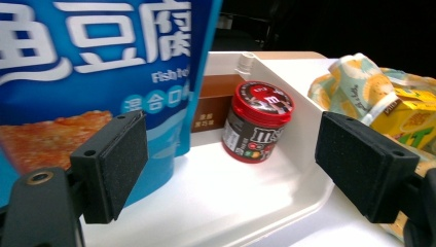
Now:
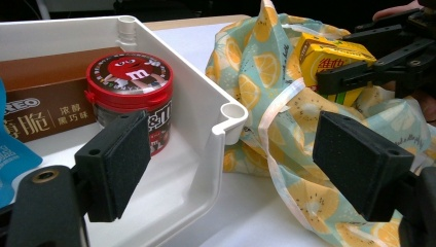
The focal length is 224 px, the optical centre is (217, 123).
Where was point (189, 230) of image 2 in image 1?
[295, 224]
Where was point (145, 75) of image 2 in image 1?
[277, 101]
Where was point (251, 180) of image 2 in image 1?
[340, 197]
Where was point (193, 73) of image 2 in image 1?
[310, 104]
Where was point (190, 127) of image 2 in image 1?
[294, 144]
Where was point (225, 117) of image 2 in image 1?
hidden
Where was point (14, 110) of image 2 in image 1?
hidden
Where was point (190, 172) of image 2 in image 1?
[292, 180]
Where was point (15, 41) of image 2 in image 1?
hidden
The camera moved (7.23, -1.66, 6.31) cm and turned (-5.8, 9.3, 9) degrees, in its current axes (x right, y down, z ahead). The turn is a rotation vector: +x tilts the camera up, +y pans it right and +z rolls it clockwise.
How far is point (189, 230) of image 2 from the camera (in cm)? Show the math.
Same point in image 1: (295, 224)
Lens distortion: small
Without the rotation = (295, 224) rotated by (5.8, -9.3, -9) degrees = (266, 185)
Shift in x = 266 − 189 = 77 px
Pixels from centre = 266 − 217 = 49 px
Depth = (focal length × move right − pixels from centre × move ahead) / shift = (224 × 7.23 − 49 × 6.31) / 77 = (1619.52 − 309.19) / 77 = 1310.33 / 77 = 17.0 cm
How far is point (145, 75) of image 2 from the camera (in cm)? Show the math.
Same point in image 1: (277, 101)
Lens distortion: small
Without the rotation = (277, 101) rotated by (5.8, -9.3, -9) degrees = (234, 73)
Shift in x = 234 − 145 = 89 px
Pixels from centre = 234 − 217 = 17 px
Depth = (focal length × move right − pixels from centre × move ahead) / shift = (224 × 7.23 − 17 × 6.31) / 89 = (1619.52 − 107.27) / 89 = 1512.25 / 89 = 17.0 cm
